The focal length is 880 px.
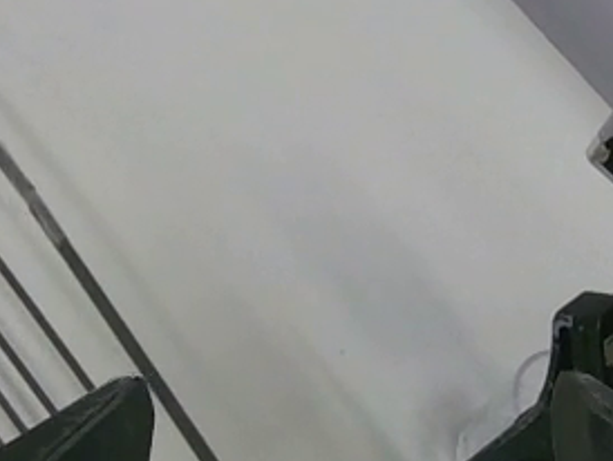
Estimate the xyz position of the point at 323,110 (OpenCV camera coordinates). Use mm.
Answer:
(11, -74, 549)

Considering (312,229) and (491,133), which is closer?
(312,229)

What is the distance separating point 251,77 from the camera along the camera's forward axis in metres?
0.543

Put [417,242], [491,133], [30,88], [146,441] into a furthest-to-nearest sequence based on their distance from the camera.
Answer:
1. [491,133]
2. [417,242]
3. [30,88]
4. [146,441]

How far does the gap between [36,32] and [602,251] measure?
0.378 metres

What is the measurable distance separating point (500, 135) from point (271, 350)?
0.807ft

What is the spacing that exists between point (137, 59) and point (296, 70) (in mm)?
101

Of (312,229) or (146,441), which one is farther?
(312,229)

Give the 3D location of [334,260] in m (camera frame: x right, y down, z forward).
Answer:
(0.016, 0.017, 0.492)

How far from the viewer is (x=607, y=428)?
0.372 ft

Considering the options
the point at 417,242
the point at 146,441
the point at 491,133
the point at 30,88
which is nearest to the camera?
the point at 146,441

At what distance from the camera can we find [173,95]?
0.513 m

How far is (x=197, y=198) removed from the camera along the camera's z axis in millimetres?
482

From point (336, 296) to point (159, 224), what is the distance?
10.2 centimetres

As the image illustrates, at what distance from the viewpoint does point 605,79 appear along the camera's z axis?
2.315 feet

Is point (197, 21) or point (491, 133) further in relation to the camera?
point (491, 133)

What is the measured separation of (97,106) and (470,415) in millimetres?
266

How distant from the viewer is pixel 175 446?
40.4cm

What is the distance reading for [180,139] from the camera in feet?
1.636

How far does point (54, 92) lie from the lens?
485 millimetres

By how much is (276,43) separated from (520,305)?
0.738ft

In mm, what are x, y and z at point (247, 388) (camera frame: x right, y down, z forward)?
(-29, 79, 433)

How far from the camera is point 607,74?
0.702 metres
